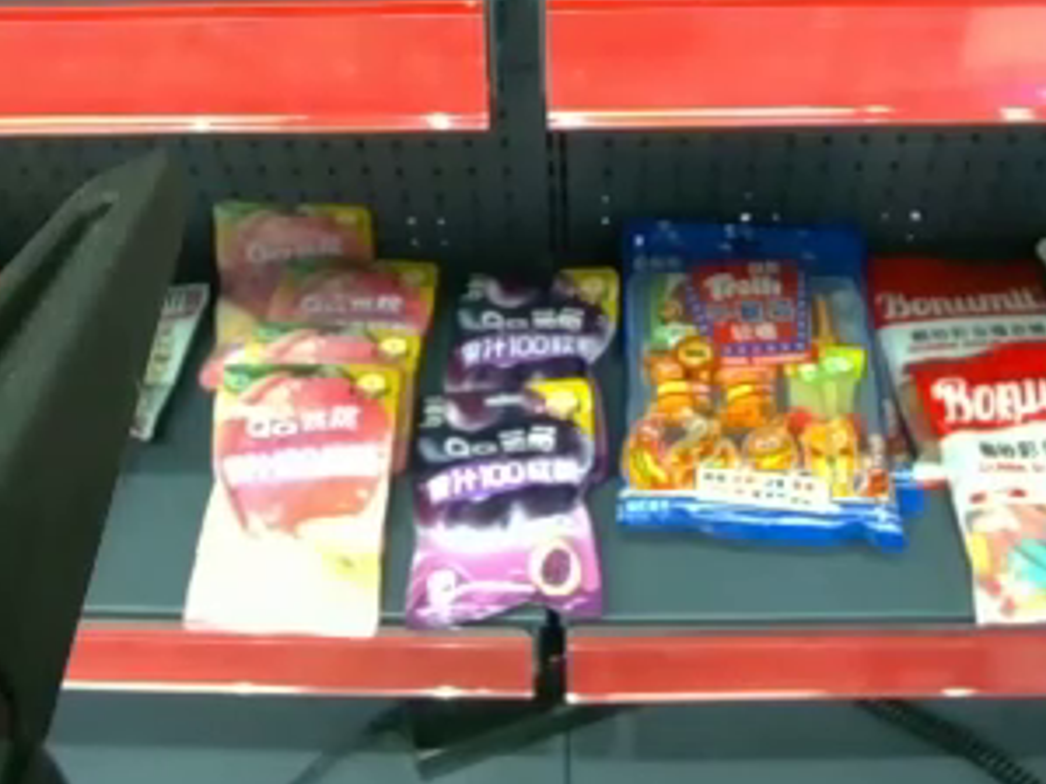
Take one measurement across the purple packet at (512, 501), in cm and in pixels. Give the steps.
Actual span: about 9.5 cm
Opposite edges: (419, 504), (583, 500)
Apparent span = sqrt((583 - 419)^2 + (504 - 500)^2) = 164 px
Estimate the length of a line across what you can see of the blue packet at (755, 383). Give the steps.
Actual span: about 14.7 cm
Opposite edges: (631, 380), (876, 387)
Apparent span = sqrt((876 - 631)^2 + (387 - 380)^2) = 245 px
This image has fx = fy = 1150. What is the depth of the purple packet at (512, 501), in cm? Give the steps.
Distance from the camera = focal length * actual span / apparent span = 1150 * 9.5 / 164 = 66.6 cm
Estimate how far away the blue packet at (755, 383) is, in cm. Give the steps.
Distance from the camera = focal length * actual span / apparent span = 1150 * 14.7 / 245 = 69.0 cm
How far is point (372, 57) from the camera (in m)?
0.346
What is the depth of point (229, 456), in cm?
67.3
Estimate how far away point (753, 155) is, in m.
0.767
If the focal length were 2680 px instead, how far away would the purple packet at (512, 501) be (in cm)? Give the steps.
Distance from the camera = focal length * actual span / apparent span = 2680 * 9.5 / 164 = 155.2 cm
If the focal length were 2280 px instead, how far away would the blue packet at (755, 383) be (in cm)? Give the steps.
Distance from the camera = focal length * actual span / apparent span = 2280 * 14.7 / 245 = 136.8 cm
